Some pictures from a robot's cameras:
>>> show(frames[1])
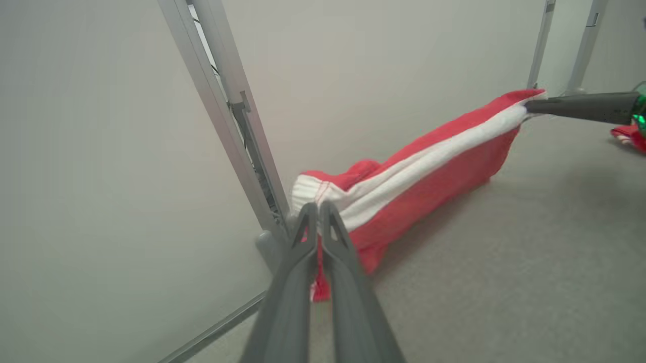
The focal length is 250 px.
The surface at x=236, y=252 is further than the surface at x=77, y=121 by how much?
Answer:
8.2 inches.
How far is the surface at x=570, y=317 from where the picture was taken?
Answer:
6.7 inches.
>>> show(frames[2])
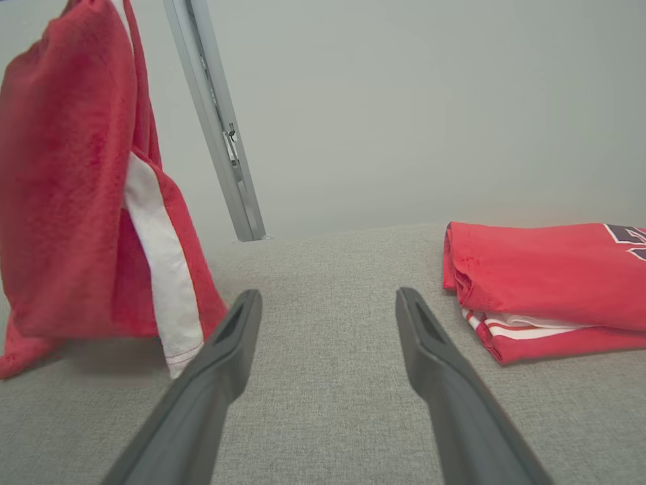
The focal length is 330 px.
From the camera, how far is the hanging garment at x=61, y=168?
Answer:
7.9 inches.
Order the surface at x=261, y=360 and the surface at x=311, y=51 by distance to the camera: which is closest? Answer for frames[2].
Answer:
The surface at x=261, y=360.
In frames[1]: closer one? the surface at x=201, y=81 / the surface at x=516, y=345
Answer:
The surface at x=516, y=345.
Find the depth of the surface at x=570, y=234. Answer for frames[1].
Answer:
9.0 inches.
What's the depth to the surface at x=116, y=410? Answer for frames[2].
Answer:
8.7 inches.
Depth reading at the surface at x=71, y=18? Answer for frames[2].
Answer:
7.1 inches.
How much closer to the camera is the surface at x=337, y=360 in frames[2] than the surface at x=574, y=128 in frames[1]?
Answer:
6.9 inches.
